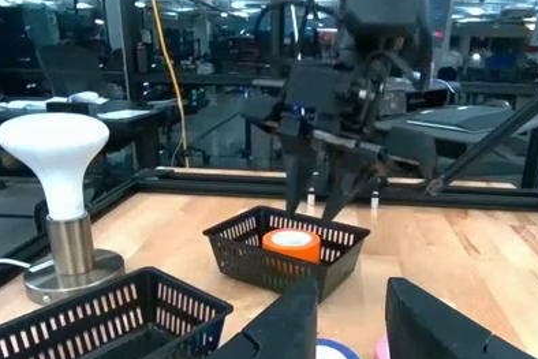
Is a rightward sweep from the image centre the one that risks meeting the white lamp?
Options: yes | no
no

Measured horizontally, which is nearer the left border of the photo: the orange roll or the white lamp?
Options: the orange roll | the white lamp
the white lamp

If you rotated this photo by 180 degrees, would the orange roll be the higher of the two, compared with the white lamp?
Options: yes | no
yes

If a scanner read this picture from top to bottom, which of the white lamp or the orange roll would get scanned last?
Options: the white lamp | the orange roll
the orange roll

